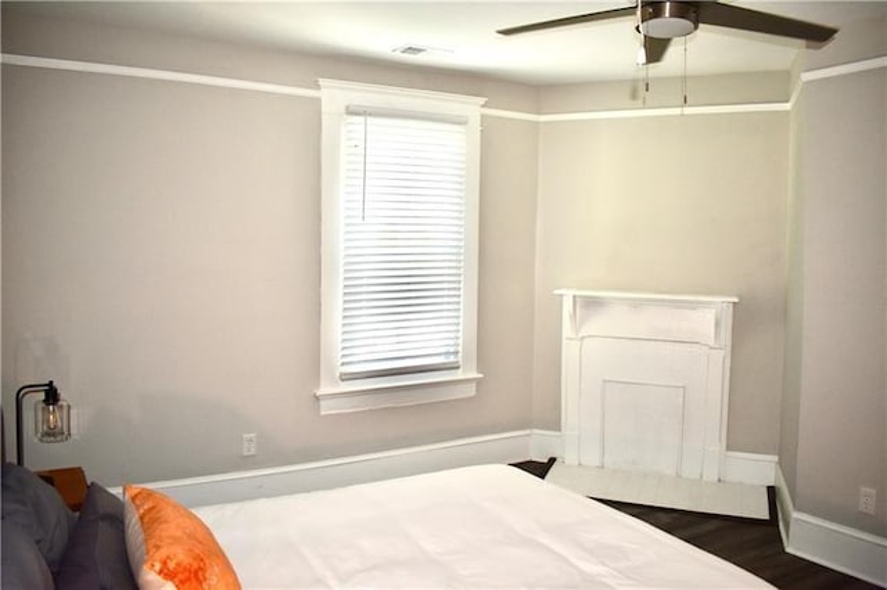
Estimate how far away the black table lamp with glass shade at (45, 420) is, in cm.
301.2
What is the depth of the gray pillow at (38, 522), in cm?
207.6
